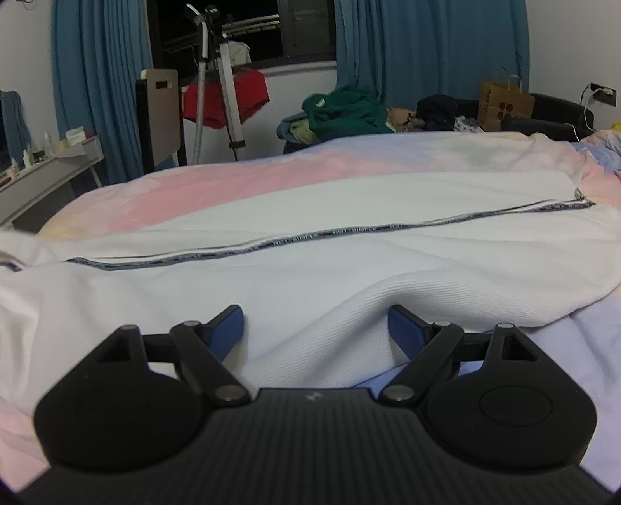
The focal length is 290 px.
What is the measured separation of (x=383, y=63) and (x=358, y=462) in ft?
5.888

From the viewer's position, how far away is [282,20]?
141.4 cm

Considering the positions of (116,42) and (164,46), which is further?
(164,46)

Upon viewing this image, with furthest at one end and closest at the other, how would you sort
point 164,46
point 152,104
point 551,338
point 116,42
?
point 164,46 > point 116,42 > point 152,104 > point 551,338

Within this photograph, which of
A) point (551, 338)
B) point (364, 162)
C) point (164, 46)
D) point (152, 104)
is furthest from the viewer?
point (164, 46)

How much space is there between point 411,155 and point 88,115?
2.108 meters

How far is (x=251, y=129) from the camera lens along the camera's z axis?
164.1cm

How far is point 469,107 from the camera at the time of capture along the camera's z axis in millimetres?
1475

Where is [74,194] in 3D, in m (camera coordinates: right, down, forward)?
(-1.806, -0.361, 1.567)

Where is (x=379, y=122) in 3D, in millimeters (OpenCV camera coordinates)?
(312, -587, 1299)

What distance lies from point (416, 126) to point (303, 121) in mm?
572

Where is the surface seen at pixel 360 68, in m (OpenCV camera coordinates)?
(0.256, -0.997, 1.430)

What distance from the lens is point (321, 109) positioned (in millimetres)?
1244

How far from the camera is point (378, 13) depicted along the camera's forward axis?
1.234 metres

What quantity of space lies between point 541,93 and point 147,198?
2.269m

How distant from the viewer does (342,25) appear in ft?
4.121

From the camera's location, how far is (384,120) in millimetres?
1331

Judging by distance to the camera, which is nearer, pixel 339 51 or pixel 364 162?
pixel 364 162

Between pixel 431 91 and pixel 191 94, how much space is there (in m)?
1.370

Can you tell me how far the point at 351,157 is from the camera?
0.481 meters

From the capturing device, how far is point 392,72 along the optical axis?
1444mm

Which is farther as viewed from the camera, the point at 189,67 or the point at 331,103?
the point at 189,67

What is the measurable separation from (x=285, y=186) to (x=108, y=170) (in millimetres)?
1887
